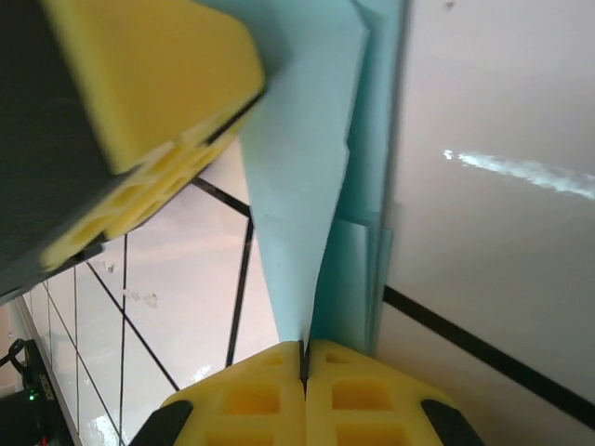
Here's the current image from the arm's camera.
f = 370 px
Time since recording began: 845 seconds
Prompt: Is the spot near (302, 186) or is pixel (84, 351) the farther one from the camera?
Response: pixel (84, 351)

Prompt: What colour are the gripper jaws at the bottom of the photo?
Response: They are yellow with some black parts.

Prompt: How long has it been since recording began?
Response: 845 seconds

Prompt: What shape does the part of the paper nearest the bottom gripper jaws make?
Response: It narrows to a point, like a long thin triangle.

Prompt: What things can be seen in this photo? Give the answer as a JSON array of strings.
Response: ["folded paper", "gripper jaws at the bottom edge", "second gripper at the upper left", "shiny surface with dark lines", "dark device with a small light"]

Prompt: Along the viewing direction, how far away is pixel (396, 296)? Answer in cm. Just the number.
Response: 8.0

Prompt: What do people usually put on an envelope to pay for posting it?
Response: A postage stamp

